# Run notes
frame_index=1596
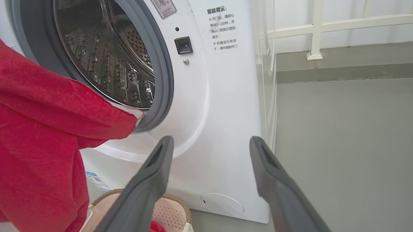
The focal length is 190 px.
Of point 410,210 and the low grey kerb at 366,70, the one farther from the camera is the low grey kerb at 366,70.
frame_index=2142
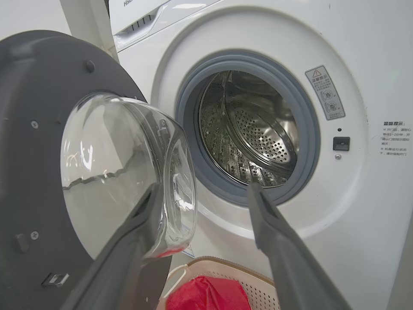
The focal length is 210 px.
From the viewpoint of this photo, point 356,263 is thirty-six centimetres away.
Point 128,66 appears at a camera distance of fifty-one centimetres.
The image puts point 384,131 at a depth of twenty-seven centimetres.
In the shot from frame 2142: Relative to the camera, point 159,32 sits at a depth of forty-two centimetres.
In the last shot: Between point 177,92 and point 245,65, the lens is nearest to point 245,65.
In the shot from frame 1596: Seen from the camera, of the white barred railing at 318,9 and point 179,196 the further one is the white barred railing at 318,9.
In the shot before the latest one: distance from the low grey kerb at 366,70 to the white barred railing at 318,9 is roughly thirty-five centimetres
